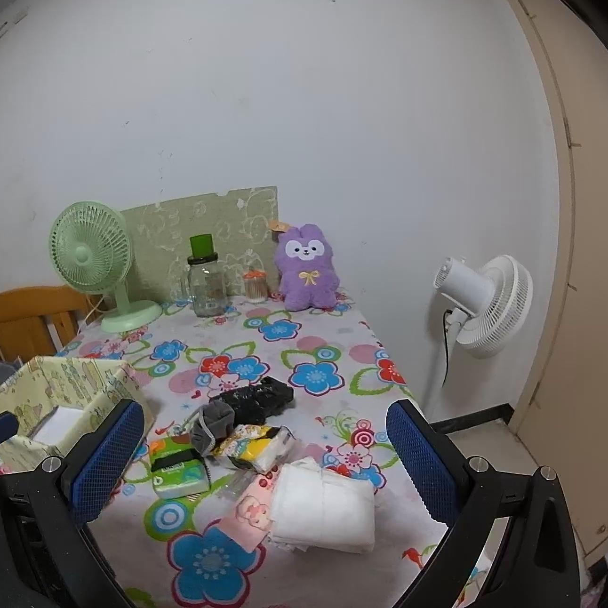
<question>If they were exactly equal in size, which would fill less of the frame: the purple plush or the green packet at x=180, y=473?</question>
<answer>The purple plush.</answer>
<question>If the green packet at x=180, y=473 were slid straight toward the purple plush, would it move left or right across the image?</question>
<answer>Right.</answer>
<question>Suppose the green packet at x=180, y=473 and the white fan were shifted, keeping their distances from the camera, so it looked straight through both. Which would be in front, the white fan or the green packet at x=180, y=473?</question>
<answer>The green packet.</answer>
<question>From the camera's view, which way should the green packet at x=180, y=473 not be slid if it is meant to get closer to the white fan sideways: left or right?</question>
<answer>Left.</answer>
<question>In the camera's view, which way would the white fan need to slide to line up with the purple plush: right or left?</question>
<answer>Left.</answer>
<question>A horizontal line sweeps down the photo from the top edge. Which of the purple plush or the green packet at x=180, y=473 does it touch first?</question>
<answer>The purple plush.</answer>
